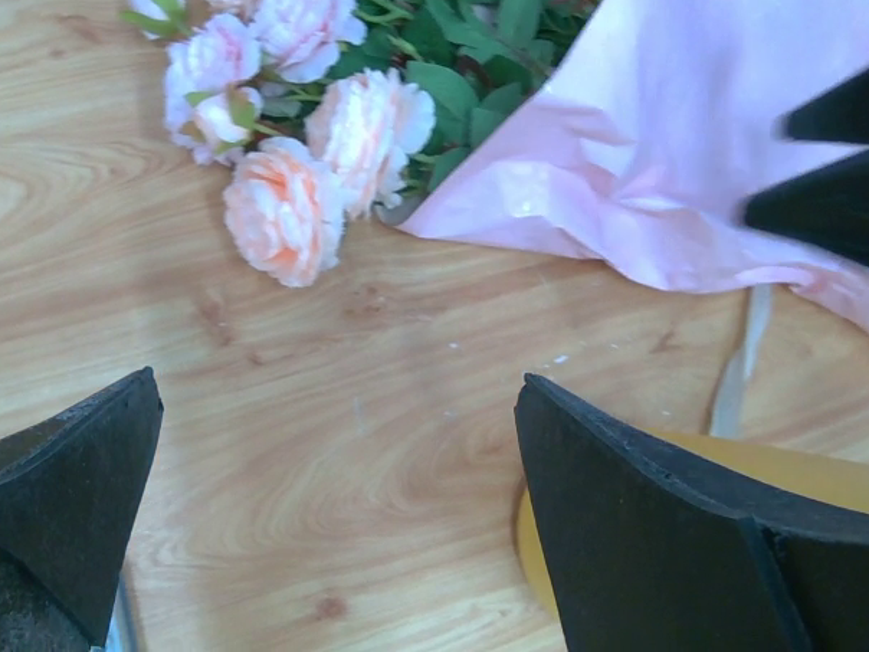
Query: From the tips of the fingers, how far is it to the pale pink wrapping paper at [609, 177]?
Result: 25.2 cm
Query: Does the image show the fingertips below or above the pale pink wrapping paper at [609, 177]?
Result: below
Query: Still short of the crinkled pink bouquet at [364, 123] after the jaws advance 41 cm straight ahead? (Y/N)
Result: N
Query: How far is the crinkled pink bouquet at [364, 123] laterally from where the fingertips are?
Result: right: 1.1 cm
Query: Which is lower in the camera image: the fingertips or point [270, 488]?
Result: point [270, 488]
